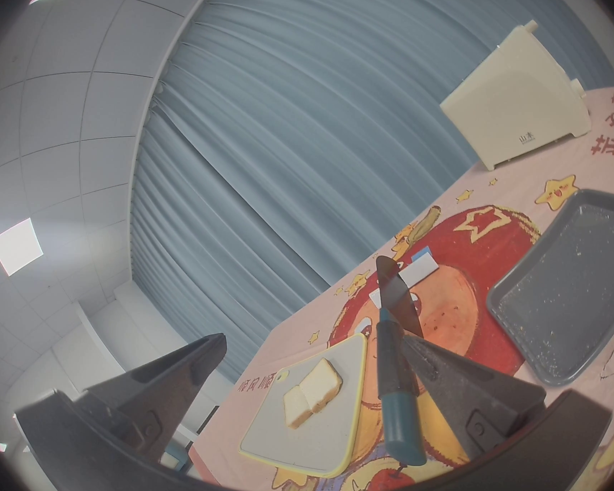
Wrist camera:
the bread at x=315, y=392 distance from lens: 21 cm
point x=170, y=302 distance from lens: 220 cm
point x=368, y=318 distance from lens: 29 cm
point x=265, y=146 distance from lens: 99 cm
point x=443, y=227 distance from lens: 29 cm
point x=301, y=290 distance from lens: 125 cm
